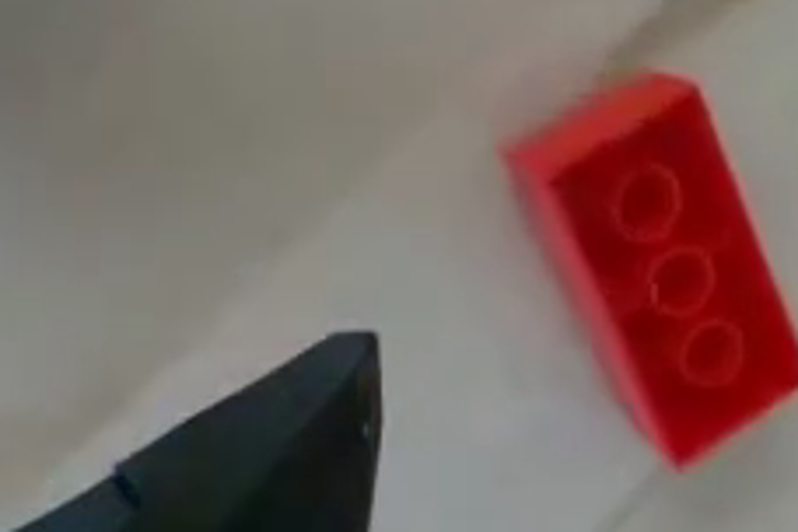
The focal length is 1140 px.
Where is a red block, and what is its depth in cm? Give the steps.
Location: (624, 169)
Opposite edges: (580, 307), (752, 230)
Size in the image = √((752 - 580)² + (307 - 230)²) = 188 px
Actual size ≈ 3.4 cm
Distance from the camera = focal length · actual size / size in the image = 1140 · 3.4 / 188 = 20.6 cm
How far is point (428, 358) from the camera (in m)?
0.219
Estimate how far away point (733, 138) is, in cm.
23.1
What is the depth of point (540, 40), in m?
0.210
